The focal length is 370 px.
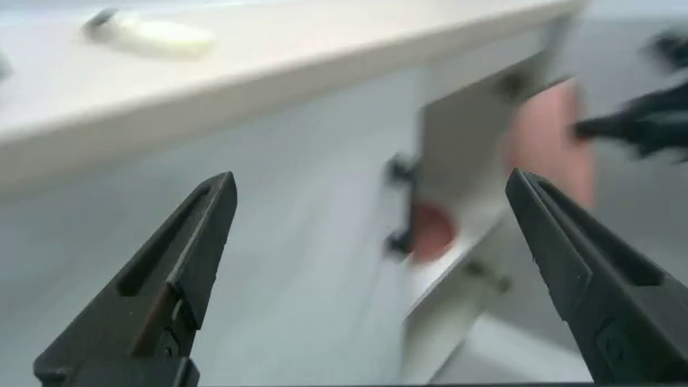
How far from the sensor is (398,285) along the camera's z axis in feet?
1.42

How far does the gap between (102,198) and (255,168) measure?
0.08 metres

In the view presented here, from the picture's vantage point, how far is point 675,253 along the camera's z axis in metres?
0.59

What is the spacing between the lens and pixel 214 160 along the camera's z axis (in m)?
0.18

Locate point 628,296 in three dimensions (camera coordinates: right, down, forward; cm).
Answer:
(5.8, 2.1, 7.3)

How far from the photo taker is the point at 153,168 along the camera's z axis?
0.16m

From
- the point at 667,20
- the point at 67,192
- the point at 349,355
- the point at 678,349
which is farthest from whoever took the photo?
the point at 667,20

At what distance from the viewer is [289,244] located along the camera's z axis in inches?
9.81

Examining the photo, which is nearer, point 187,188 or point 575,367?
point 187,188

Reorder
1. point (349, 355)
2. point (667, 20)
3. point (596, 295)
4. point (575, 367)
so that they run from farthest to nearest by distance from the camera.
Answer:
point (575, 367), point (667, 20), point (349, 355), point (596, 295)

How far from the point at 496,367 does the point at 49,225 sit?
973mm

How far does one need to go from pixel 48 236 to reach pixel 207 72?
3.66 inches

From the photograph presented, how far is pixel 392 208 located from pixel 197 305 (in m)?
0.27

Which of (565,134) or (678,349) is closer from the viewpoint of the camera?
(678,349)

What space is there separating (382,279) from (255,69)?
0.27 meters

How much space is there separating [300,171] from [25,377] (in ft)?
0.53

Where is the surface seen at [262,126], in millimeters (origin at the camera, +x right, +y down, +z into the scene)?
(-44, -35, 197)

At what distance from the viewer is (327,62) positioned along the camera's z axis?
0.695 feet

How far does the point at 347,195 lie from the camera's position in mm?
283

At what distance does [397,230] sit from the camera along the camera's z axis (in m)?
0.38

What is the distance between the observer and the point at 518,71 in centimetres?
60.6

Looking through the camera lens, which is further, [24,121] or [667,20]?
[667,20]

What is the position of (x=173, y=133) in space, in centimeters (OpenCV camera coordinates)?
(-7.5, -2.6, 16.1)
